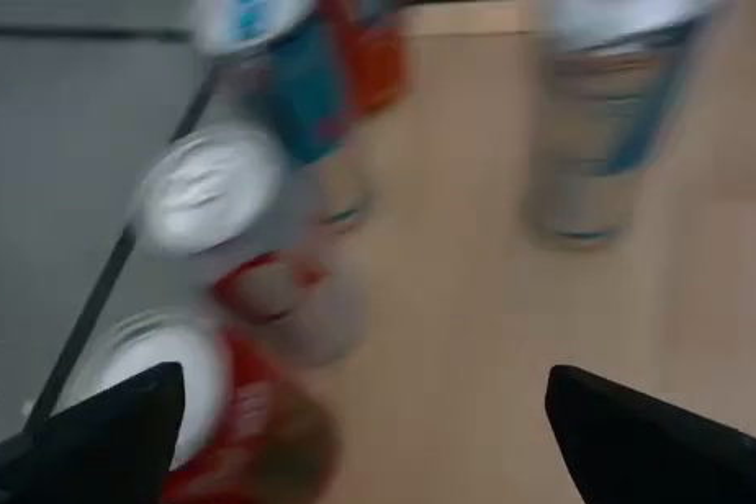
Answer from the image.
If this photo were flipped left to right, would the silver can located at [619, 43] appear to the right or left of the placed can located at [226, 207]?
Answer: left
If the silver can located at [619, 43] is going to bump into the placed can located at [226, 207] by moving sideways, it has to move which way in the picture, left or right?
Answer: left
